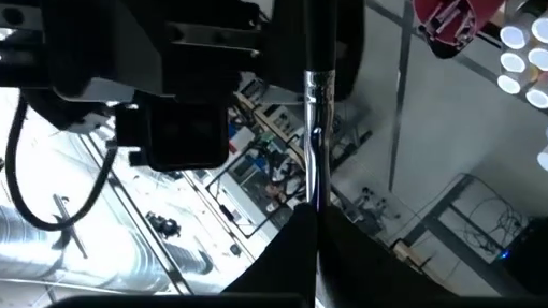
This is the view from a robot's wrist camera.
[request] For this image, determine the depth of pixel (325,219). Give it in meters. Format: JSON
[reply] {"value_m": 0.091}
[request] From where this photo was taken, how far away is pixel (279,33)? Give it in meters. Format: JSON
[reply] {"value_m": 0.152}
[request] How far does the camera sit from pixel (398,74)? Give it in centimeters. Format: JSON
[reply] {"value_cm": 256.7}
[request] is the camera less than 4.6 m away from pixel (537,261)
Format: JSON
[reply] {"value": true}
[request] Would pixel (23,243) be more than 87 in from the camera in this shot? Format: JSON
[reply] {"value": true}
